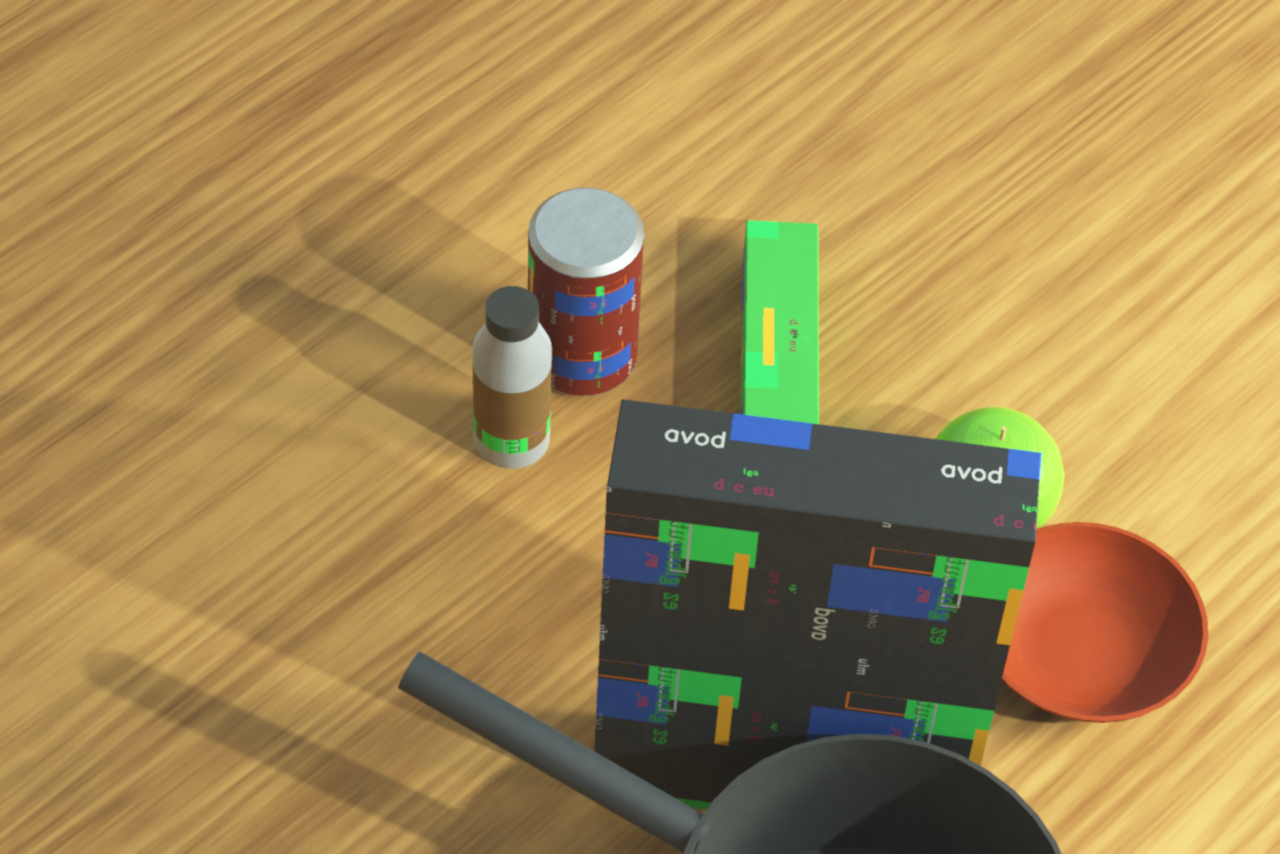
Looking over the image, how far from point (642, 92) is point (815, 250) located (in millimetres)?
194

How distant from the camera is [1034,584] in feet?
5.93

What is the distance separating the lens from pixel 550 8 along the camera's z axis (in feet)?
6.79

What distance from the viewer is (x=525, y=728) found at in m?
1.60

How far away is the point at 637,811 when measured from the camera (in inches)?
62.68

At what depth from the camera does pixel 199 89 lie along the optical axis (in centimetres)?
201.8

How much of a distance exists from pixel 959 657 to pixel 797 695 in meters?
0.10

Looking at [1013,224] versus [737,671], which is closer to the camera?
[737,671]

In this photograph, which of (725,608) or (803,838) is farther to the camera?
(803,838)

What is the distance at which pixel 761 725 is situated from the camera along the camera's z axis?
1.65 metres

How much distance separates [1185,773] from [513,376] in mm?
434

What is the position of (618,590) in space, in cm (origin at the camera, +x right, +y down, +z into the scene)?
(-1.1, 8.0, 156.0)

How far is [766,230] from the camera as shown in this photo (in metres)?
1.92

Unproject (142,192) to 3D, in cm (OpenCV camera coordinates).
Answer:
(-30.9, -14.6, 196.7)

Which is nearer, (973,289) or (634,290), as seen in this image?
(634,290)

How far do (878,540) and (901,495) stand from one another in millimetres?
24

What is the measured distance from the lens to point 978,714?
5.280 ft
